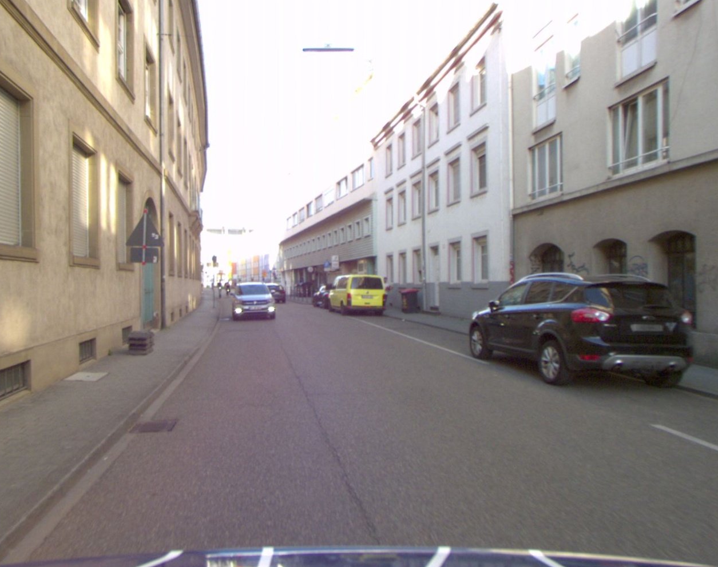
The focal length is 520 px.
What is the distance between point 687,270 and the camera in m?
10.9

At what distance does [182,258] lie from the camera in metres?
21.0

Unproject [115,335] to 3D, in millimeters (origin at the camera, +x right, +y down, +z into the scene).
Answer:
(-5267, 1115, 10411)

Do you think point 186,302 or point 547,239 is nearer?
point 547,239

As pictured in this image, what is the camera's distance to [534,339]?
889 cm

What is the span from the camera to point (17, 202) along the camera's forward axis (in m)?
6.25

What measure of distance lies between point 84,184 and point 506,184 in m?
12.3

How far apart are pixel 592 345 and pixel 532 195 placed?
28.4ft

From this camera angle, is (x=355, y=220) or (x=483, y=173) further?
(x=355, y=220)

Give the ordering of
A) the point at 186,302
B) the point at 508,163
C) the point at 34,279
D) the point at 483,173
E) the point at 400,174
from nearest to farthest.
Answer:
the point at 34,279
the point at 508,163
the point at 483,173
the point at 186,302
the point at 400,174

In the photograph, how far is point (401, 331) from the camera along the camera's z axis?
57.5 ft

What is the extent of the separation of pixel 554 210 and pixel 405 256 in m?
13.3

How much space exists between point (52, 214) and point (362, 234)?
27.1 meters

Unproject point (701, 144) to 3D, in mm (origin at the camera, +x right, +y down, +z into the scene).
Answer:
(5588, -2337, 10006)

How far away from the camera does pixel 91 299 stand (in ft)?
29.1

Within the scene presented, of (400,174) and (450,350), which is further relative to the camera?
(400,174)

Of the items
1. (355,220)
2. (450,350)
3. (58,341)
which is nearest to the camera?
(58,341)

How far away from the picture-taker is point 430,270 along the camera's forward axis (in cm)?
2352

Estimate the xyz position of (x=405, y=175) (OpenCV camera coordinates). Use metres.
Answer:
(2.00, -5.37, 26.78)

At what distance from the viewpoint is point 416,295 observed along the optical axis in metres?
24.2

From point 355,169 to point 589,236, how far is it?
24512 millimetres

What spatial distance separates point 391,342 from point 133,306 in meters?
6.87

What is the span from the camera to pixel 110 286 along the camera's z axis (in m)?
10.1
